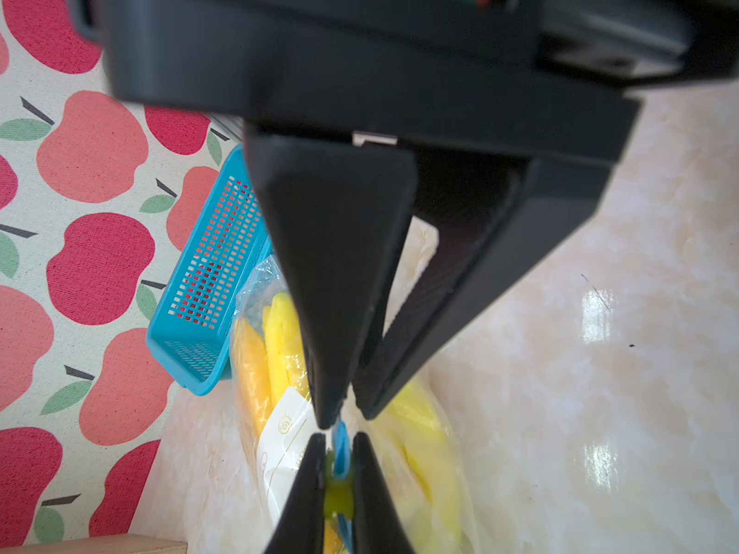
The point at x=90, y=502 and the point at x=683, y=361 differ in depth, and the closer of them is the point at x=683, y=361.
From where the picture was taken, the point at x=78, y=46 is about 47 cm away.
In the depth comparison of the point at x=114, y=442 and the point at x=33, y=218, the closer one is the point at x=33, y=218.
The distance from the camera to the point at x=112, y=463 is 49 cm.
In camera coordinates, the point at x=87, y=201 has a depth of 48 cm.
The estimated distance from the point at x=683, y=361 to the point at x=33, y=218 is 75 cm.
